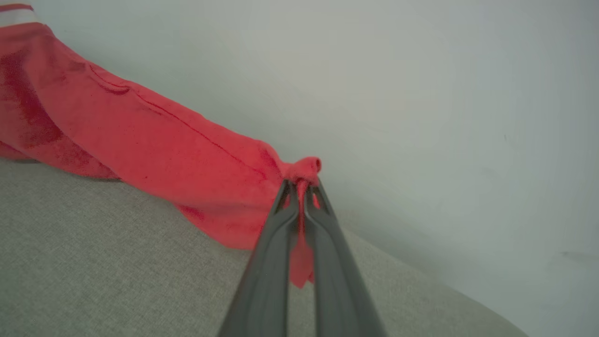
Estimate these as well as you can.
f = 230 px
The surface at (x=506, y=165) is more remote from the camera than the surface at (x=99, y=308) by fourteen centimetres.
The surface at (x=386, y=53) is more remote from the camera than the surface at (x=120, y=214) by seven centimetres.
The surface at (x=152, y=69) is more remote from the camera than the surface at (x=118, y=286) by thirty centimetres.
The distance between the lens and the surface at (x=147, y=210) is twenty-one centimetres.
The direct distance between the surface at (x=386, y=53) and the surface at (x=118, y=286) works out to thirty-five centimetres.
